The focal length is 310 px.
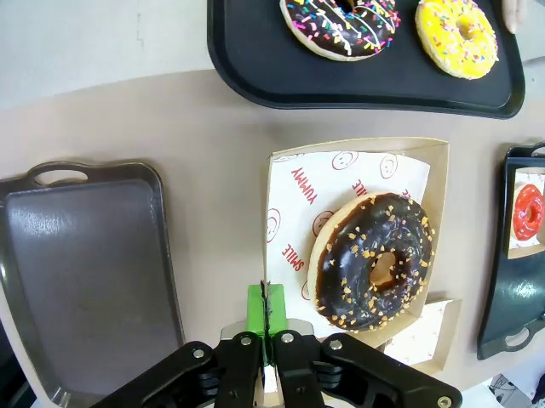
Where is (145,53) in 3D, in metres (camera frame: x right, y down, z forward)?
(-0.155, -0.189, 0.322)

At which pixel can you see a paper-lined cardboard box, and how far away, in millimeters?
(285, 184), 145 millimeters

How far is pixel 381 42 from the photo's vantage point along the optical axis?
8.04 inches

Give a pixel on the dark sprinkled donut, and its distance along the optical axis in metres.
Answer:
[346, 24], 0.195 metres

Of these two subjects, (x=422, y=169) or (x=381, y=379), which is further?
(x=422, y=169)

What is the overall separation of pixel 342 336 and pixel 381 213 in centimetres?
7.2

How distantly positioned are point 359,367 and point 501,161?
1.570 feet

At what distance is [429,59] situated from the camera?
0.238 metres

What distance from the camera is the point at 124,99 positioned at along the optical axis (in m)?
0.328

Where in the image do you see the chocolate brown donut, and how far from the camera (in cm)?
(375,260), 15.7 cm

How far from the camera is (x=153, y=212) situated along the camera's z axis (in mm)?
349

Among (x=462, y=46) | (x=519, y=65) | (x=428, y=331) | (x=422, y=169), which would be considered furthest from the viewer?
(x=428, y=331)

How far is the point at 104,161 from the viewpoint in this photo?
0.336m

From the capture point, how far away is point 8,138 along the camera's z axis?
31.2 cm

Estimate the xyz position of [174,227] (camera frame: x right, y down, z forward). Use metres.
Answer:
(-0.118, 0.023, 0.358)

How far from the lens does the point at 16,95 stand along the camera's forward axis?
1.000ft

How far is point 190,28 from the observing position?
32.3 cm

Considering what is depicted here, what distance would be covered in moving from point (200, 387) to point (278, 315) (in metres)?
0.044

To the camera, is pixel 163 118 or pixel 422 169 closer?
pixel 422 169

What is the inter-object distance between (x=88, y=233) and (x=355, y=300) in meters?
0.336
